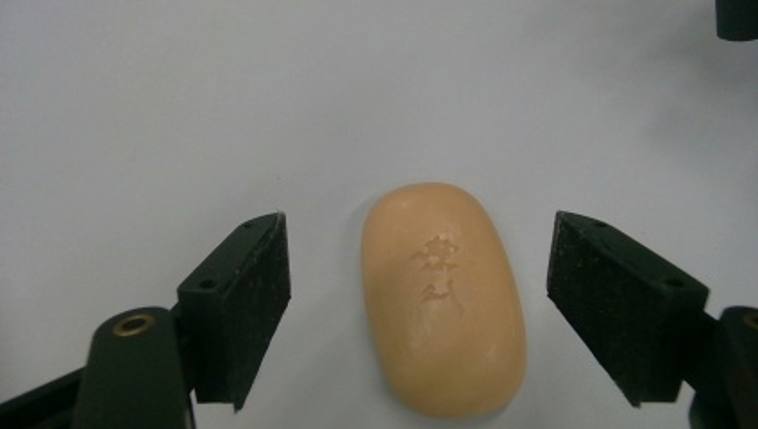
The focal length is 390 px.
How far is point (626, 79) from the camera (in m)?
0.213
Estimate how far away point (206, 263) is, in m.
0.076
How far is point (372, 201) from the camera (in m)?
0.184
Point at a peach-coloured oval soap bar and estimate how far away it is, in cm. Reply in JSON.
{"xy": [444, 306], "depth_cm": 13.5}
